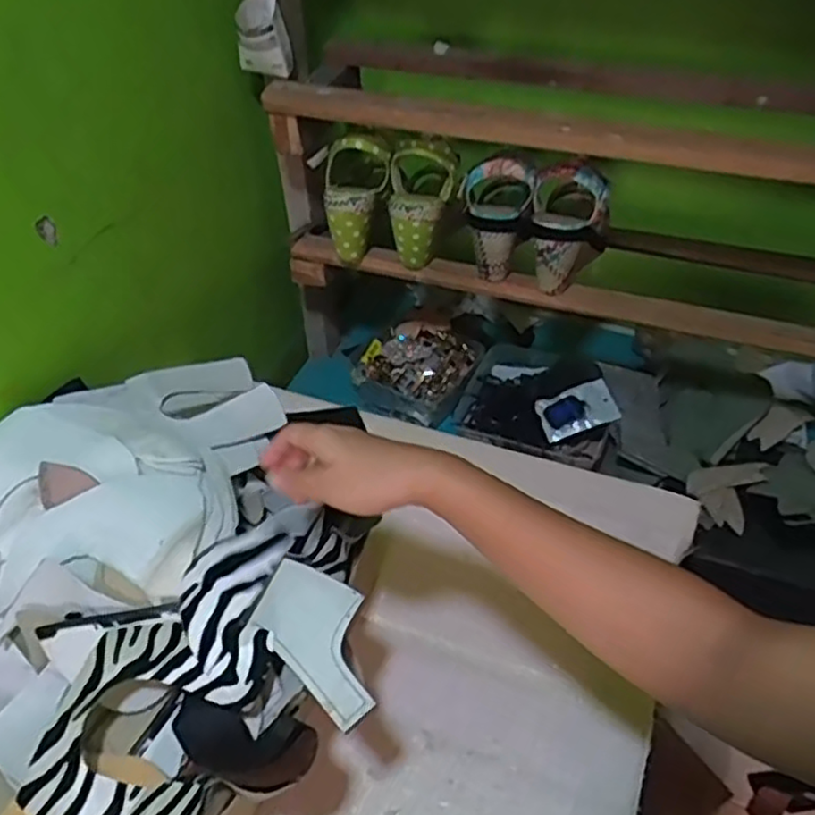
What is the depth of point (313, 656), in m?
0.47
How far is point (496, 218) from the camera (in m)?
0.77
